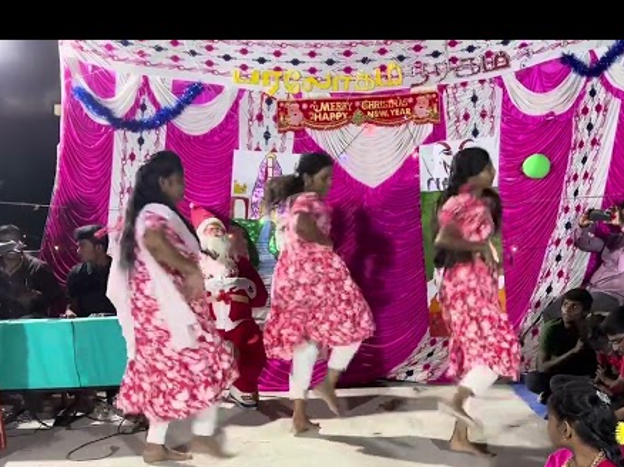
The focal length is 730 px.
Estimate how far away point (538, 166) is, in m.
4.270
